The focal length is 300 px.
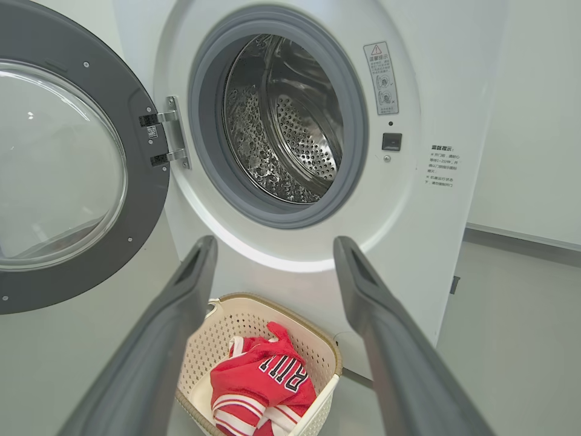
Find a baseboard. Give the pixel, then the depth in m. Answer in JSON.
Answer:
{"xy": [554, 242], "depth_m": 0.865}

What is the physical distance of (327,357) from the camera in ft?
1.652

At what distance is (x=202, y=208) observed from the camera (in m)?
0.618

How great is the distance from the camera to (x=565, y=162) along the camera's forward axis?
0.789 meters

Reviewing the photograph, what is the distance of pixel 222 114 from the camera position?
1.822 ft

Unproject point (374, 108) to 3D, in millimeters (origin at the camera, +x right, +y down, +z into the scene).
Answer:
(102, -134, 380)

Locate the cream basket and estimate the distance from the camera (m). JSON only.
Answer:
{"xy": [216, 344], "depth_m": 0.598}

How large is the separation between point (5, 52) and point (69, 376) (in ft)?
2.119

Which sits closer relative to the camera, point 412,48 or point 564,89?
point 412,48

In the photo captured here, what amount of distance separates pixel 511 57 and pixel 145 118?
85.4 cm

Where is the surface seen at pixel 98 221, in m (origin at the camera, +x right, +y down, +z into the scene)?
(-0.324, 0.005, 0.470)

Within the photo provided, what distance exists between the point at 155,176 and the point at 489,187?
35.67 inches

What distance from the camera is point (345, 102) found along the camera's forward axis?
389 mm

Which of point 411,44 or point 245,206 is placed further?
point 245,206

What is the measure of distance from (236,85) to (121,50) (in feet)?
0.743

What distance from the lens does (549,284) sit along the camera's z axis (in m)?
0.823

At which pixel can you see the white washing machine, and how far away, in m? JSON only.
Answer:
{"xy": [312, 266], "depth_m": 0.516}

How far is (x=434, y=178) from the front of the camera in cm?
35.7

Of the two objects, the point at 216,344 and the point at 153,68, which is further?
the point at 216,344

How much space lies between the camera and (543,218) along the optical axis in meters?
0.856
